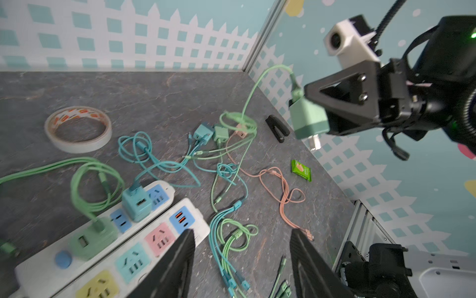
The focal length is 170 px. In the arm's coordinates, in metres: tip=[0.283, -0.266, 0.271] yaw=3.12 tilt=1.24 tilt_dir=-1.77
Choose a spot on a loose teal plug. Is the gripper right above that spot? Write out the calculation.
Loose teal plug: at (203, 131)
Where the gripper would land: (169, 279)
Gap right in the image ≈ 0.004 m
Gap up in the image ≈ 0.287 m
Image right, in the arm's axes = (cos(yaw), sin(yaw)) = (cos(3.12), sin(3.12)) = (-1.000, 0.022)
Image up, in the arm's axes = (-sin(yaw), cos(yaw)) = (-0.022, -1.000)
Move = gap right × image right + gap up × image up = 0.004 × (-1.000, 0.022) + 0.287 × (-0.022, -1.000) = (-0.010, -0.287) m
Goal = tip + move = (0.283, -0.266) + (-0.010, -0.287) = (0.273, -0.553) m
Length of the move = √((-0.010)² + (-0.287)²) = 0.287 m
Lined up (within 0.02 m)? 0.287 ≥ 0.02, so no
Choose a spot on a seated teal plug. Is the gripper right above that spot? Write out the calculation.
Seated teal plug: at (136, 203)
Where the gripper would land: (169, 279)
Gap right in the image ≈ -0.077 m
Gap up in the image ≈ 0.074 m
Image right, in the arm's axes = (cos(yaw), sin(yaw)) = (cos(3.12), sin(3.12)) = (-1.000, 0.022)
Image up, in the arm's axes = (-sin(yaw), cos(yaw)) = (-0.022, -1.000)
Move = gap right × image right + gap up × image up = -0.077 × (-1.000, 0.022) + 0.074 × (-0.022, -1.000) = (0.075, -0.076) m
Goal = tip + move = (0.283, -0.266) + (0.075, -0.076) = (0.358, -0.342) m
Length of the move = √(0.075² + (-0.076)²) = 0.107 m
Lined up (within 0.02 m)? 0.107 ≥ 0.02, so no
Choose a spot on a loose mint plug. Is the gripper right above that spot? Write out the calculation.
Loose mint plug: at (222, 134)
Where the gripper would land: (169, 279)
Gap right in the image ≈ 0.056 m
Gap up in the image ≈ 0.300 m
Image right, in the arm's axes = (cos(yaw), sin(yaw)) = (cos(3.12), sin(3.12)) = (-1.000, 0.022)
Image up, in the arm's axes = (-sin(yaw), cos(yaw)) = (-0.022, -1.000)
Move = gap right × image right + gap up × image up = 0.056 × (-1.000, 0.022) + 0.300 × (-0.022, -1.000) = (-0.063, -0.299) m
Goal = tip + move = (0.283, -0.266) + (-0.063, -0.299) = (0.220, -0.565) m
Length of the move = √((-0.063)² + (-0.299)²) = 0.306 m
Lined up (within 0.02 m)? 0.306 ≥ 0.02, so no
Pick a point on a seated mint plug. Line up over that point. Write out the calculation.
Seated mint plug: at (95, 232)
Where the gripper would land: (169, 279)
Gap right in the image ≈ -0.108 m
Gap up in the image ≈ 0.035 m
Image right, in the arm's axes = (cos(yaw), sin(yaw)) = (cos(3.12), sin(3.12)) = (-1.000, 0.022)
Image up, in the arm's axes = (-sin(yaw), cos(yaw)) = (-0.022, -1.000)
Move = gap right × image right + gap up × image up = -0.108 × (-1.000, 0.022) + 0.035 × (-0.022, -1.000) = (0.107, -0.037) m
Goal = tip + move = (0.283, -0.266) + (0.107, -0.037) = (0.390, -0.303) m
Length of the move = √(0.107² + (-0.037)²) = 0.113 m
Lined up to begin with (within 0.02 m)? 0.113 ≥ 0.02, so no
